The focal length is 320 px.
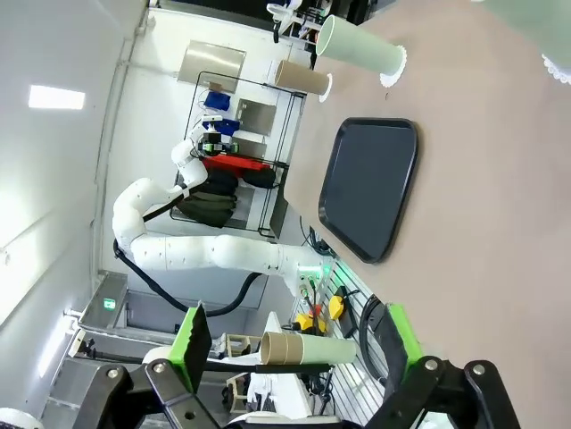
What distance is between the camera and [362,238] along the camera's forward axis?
0.620 m

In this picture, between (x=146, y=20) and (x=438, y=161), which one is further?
(x=146, y=20)

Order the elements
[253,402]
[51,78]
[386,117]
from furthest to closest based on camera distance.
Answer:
[51,78] → [253,402] → [386,117]

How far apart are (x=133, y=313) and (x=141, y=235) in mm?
4406

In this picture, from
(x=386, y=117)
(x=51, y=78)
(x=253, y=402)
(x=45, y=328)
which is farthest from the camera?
(x=45, y=328)

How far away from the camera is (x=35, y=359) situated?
2409 millimetres

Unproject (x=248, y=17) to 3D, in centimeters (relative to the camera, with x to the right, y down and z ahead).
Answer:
(-53.3, -287.4, 384.5)

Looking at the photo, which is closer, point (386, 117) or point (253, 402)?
point (386, 117)

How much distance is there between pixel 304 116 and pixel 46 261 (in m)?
3.128

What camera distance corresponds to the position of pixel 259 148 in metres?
4.343

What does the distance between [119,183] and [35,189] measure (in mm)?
1682

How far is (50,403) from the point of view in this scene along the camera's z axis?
2320 millimetres

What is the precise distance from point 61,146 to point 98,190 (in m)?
1.222

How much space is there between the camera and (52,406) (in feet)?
7.575

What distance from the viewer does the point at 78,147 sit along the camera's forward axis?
319.3cm

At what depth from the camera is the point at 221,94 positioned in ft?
12.928

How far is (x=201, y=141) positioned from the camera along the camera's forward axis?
1103 mm

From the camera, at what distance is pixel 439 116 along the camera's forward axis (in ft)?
1.453

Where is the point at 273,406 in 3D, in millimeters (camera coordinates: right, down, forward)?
(-53, 724, 1143)

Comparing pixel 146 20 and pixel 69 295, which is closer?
pixel 69 295

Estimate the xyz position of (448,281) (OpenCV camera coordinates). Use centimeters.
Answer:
(21.3, 7.6, 38.4)

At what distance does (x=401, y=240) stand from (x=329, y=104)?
56.5cm

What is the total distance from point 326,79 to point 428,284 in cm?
75.4
